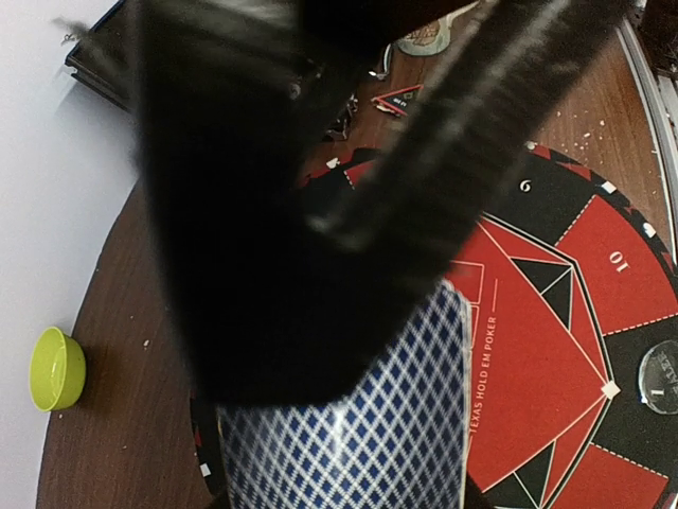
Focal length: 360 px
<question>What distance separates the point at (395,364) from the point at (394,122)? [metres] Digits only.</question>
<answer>0.368</answer>
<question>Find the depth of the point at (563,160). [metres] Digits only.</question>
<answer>0.304</answer>
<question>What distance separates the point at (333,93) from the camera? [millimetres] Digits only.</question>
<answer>88</answer>
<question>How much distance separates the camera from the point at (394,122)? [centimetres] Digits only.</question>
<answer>38.1</answer>
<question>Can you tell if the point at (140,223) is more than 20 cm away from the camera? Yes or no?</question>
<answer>yes</answer>
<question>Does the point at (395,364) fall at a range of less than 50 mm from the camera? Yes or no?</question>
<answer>no</answer>
